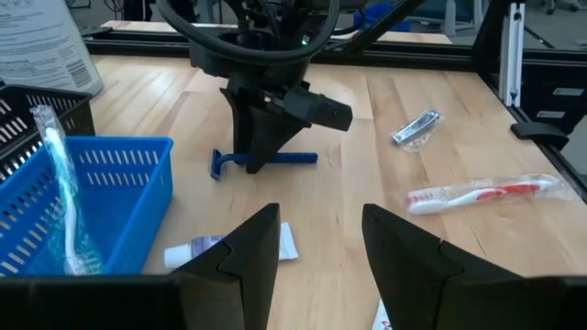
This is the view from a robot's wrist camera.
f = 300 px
forward gap from the jaw tips along the tool axis to the blue bin located at (123, 164) ... 16.4 cm
the blue bin located at (123, 164) lateral side vs the fingertips ... Left
